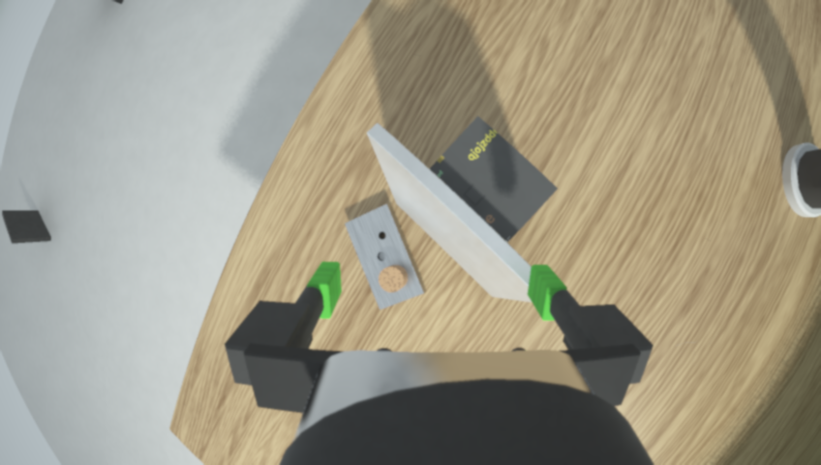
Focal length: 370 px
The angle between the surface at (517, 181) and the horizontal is 0°.
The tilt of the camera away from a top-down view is 14°.
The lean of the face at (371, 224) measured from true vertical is 90°.
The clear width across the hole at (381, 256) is 1 cm.
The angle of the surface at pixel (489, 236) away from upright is 75°.
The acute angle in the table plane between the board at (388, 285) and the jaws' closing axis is 66°.
